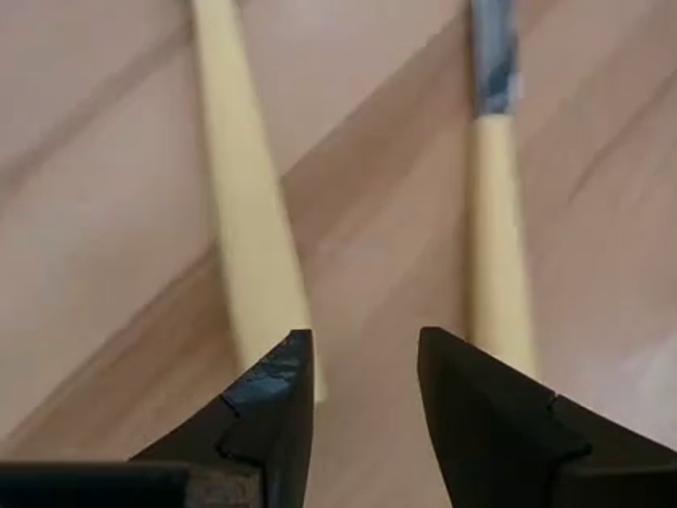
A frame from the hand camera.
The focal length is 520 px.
[request] So which is further, the point at x=245, y=413 or the point at x=420, y=98?
[reply] point at x=420, y=98
[request] So which is further, the point at x=584, y=230 or the point at x=253, y=55?
[reply] point at x=584, y=230
[request] Estimate the distance between the camera and the point at x=176, y=248. Answer in centimetres.
[reply] 13.8
[request] distance camera the point at x=213, y=145
Answer in centimetres.
[reply] 14.0
